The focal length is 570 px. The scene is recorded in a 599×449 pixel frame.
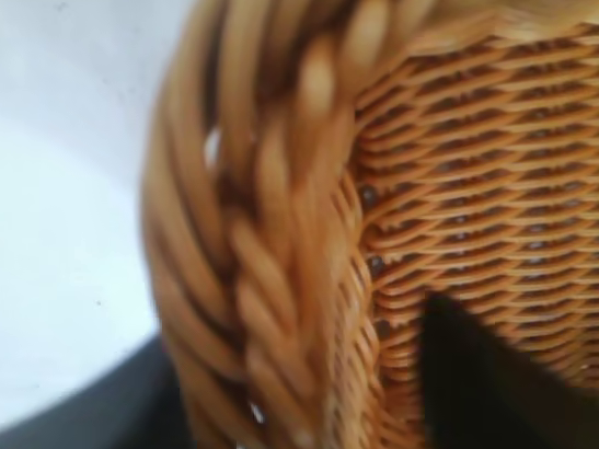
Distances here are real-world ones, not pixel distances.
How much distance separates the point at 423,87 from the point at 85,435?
0.335 ft

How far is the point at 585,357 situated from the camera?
176mm

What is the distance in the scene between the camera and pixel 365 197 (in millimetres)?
143

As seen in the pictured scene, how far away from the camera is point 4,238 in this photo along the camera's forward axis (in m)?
0.15

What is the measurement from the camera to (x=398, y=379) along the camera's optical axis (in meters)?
0.17

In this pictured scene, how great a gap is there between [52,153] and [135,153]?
1.9cm

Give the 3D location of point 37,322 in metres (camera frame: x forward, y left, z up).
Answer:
(0.160, 0.072, -0.027)

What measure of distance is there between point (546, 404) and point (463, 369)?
0.02m

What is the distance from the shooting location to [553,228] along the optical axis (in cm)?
15.3

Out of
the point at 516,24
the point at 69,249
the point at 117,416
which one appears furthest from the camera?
the point at 69,249

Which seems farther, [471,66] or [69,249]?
[69,249]

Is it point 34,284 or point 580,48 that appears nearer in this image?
point 580,48

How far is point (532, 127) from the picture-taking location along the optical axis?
140 mm

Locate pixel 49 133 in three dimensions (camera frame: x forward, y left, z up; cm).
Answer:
(14.1, 6.1, 2.2)

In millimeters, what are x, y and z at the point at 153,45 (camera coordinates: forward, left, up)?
(136, 35, 43)

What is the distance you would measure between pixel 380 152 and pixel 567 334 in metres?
0.09

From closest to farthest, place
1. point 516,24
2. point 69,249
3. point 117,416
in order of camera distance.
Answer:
point 117,416
point 516,24
point 69,249

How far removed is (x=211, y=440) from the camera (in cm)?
8.7

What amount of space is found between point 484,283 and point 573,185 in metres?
0.04

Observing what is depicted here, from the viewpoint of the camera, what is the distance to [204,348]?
0.09 m

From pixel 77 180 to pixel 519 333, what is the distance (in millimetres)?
130

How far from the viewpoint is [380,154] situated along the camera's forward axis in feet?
0.46

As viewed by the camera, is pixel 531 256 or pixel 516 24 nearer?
pixel 516 24
